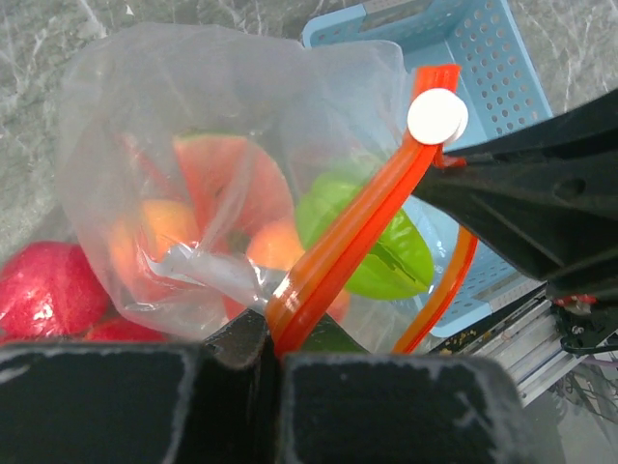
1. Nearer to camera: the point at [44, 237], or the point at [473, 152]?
the point at [473, 152]
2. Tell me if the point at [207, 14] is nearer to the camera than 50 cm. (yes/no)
yes
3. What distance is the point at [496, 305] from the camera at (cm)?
33.6 cm
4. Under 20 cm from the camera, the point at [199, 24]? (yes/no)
no
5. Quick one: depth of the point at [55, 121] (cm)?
34.3 cm
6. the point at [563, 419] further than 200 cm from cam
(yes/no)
no
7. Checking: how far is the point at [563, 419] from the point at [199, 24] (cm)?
117.1 cm
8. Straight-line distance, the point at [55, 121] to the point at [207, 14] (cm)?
18.0 cm
